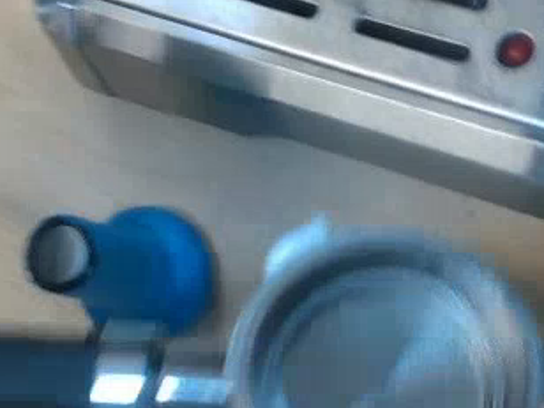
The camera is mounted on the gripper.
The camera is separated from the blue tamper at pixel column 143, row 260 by 14.1 inches.
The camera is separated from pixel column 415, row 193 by 14.7 inches.
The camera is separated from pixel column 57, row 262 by 13.1 inches.
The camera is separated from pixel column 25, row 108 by 16.8 inches.
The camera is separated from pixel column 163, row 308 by 14.7 inches.
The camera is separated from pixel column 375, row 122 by 12.8 inches.
